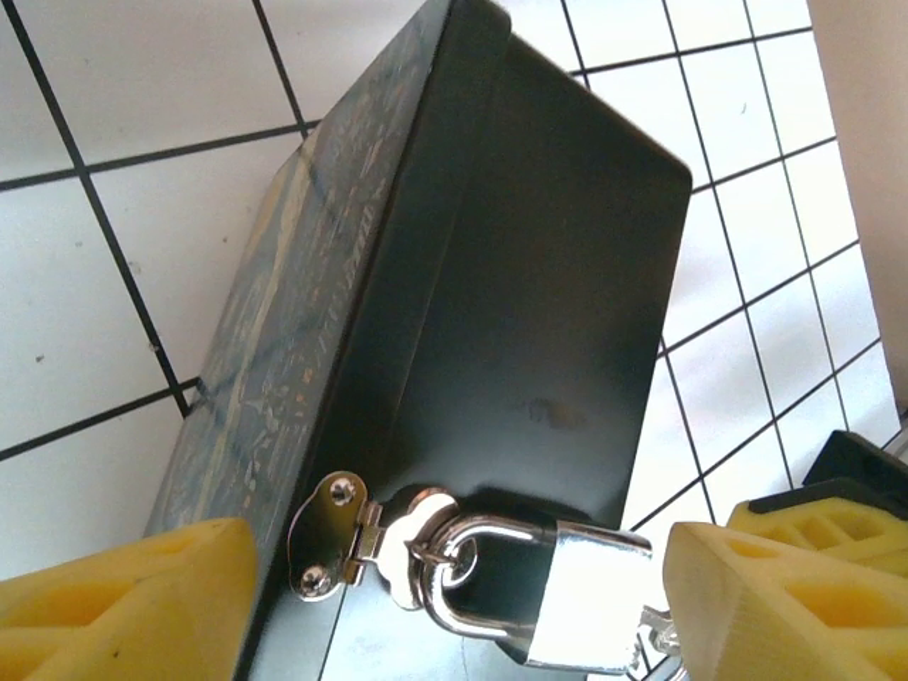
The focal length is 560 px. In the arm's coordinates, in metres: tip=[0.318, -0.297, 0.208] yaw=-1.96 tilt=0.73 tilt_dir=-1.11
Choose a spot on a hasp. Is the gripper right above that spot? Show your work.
Hasp: pixel (329, 532)
Where the gripper would land: (416, 526)
Offset right in the image: about -0.017 m
Offset up in the image: about 0.001 m
Image right, in the arm's axes = (cos(yaw), sin(yaw)) = (cos(-1.96), sin(-1.96)) = (-0.379, -0.925)
Image up, in the arm's axes = (-sin(yaw), cos(yaw)) = (0.925, -0.379)
Move = offset right * image right + offset up * image up = -0.017 * (-0.379, -0.925) + 0.001 * (0.925, -0.379) = (0.007, 0.015) m
New position = tip + move = (0.318, -0.297) + (0.007, 0.015) = (0.325, -0.282) m
Length of the move = sqrt(0.007^2 + 0.015^2) = 0.017 m
Lined up (within 0.02 m)? 0.017 < 0.02, so yes
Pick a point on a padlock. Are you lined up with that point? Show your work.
Padlock: pixel (575, 598)
Where the gripper would land: (416, 526)
Offset right in the image: about 0.032 m
Offset up in the image: about -0.017 m
Image right, in the arm's axes = (cos(yaw), sin(yaw)) = (cos(-1.96), sin(-1.96)) = (-0.379, -0.925)
Image up, in the arm's axes = (-sin(yaw), cos(yaw)) = (0.925, -0.379)
Move = offset right * image right + offset up * image up = 0.032 * (-0.379, -0.925) + (-0.017) * (0.925, -0.379) = (-0.028, -0.023) m
New position = tip + move = (0.318, -0.297) + (-0.028, -0.023) = (0.290, -0.320) m
Length of the move = sqrt((-0.028)^2 + (-0.023)^2) = 0.036 m
Lined up (within 0.02 m)? 0.036 >= 0.02, so no
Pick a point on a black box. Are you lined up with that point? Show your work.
Black box: pixel (539, 284)
Where the gripper would land: (416, 526)
Offset right in the image: about 0.032 m
Offset up in the image: about 0.050 m
Image right, in the arm's axes = (cos(yaw), sin(yaw)) = (cos(-1.96), sin(-1.96)) = (-0.379, -0.925)
Image up, in the arm's axes = (-sin(yaw), cos(yaw)) = (0.925, -0.379)
Move = offset right * image right + offset up * image up = 0.032 * (-0.379, -0.925) + 0.050 * (0.925, -0.379) = (0.034, -0.049) m
New position = tip + move = (0.318, -0.297) + (0.034, -0.049) = (0.352, -0.346) m
Length of the move = sqrt(0.034^2 + (-0.049)^2) = 0.060 m
Lined up (within 0.02 m)? 0.060 >= 0.02, so no
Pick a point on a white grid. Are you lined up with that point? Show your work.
White grid: pixel (115, 170)
Where the gripper would land: (416, 526)
Offset right in the image: about -0.057 m
Offset up in the image: about 0.118 m
Image right, in the arm's axes = (cos(yaw), sin(yaw)) = (cos(-1.96), sin(-1.96)) = (-0.379, -0.925)
Image up, in the arm's axes = (-sin(yaw), cos(yaw)) = (0.925, -0.379)
Move = offset right * image right + offset up * image up = -0.057 * (-0.379, -0.925) + 0.118 * (0.925, -0.379) = (0.131, 0.008) m
New position = tip + move = (0.318, -0.297) + (0.131, 0.008) = (0.449, -0.289) m
Length of the move = sqrt(0.131^2 + 0.008^2) = 0.131 m
Lined up (within 0.02 m)? 0.131 >= 0.02, so no
